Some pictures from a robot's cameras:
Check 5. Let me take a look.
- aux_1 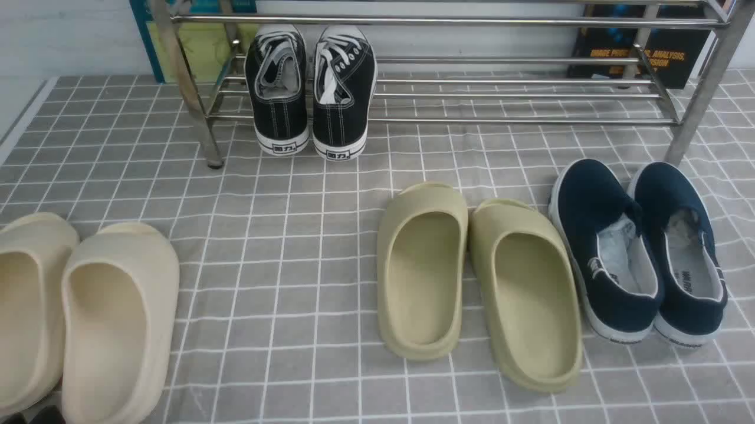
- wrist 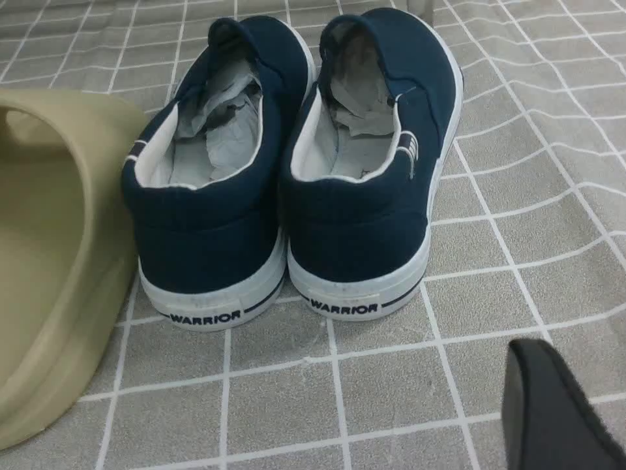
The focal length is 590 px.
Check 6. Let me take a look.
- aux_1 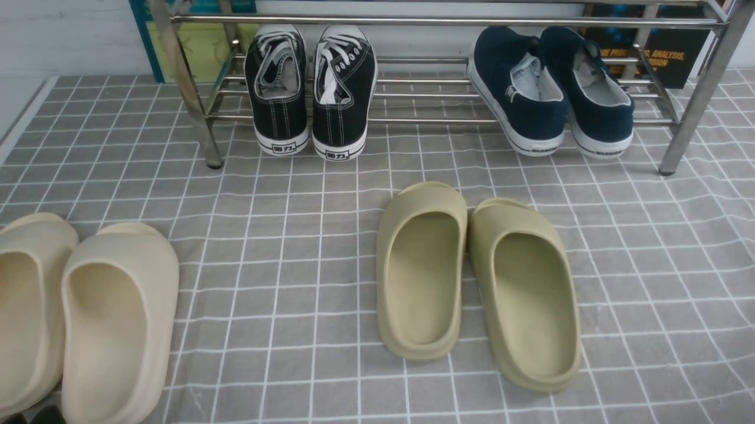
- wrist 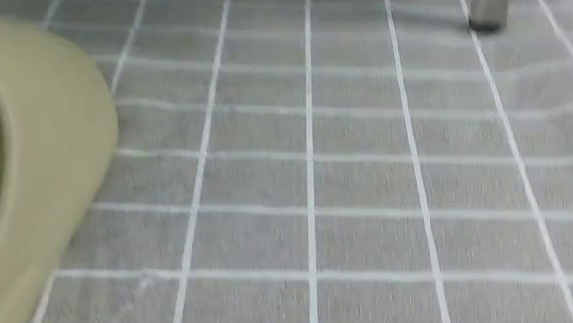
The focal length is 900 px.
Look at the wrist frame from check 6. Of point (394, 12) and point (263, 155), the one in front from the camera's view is point (263, 155).
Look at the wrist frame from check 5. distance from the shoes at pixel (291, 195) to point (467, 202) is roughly 13.1cm
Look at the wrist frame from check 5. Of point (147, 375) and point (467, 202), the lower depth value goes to point (147, 375).
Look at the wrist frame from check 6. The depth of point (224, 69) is 47.0cm.
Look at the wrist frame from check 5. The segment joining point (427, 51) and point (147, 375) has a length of 23.8cm.
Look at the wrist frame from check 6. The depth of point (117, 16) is 51.1cm.
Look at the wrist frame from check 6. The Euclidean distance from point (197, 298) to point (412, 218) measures 9.9cm.
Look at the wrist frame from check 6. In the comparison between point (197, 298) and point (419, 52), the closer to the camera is point (197, 298).
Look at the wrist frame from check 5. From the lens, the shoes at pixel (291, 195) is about 24.9cm away.
